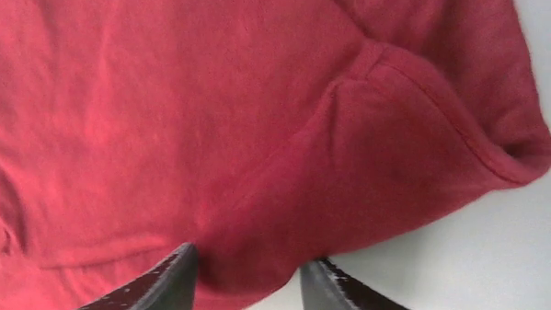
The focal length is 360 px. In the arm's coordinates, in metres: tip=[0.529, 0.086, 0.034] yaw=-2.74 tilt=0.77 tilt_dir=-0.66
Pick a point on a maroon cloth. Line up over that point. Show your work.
Maroon cloth: pixel (276, 123)
Going straight down, the gripper lands at: (247, 249)
Gap right in the picture ≈ 0.011 m
Gap up in the picture ≈ 0.051 m
Picture right, in the arm's axes = (cos(yaw), sin(yaw)) = (cos(-2.74), sin(-2.74)) = (-0.920, -0.391)
Picture up, in the arm's axes = (-sin(yaw), cos(yaw)) = (0.391, -0.920)
Move = gap right × picture right + gap up × picture up = 0.011 × (-0.920, -0.391) + 0.051 × (0.391, -0.920) = (0.010, -0.051) m
Target = tip + move = (0.529, 0.086) + (0.010, -0.051) = (0.539, 0.035) m
Distance to move = √(0.010² + (-0.051)²) = 0.052 m
Already lined up (within 0.02 m)? 0.052 ≥ 0.02, so no
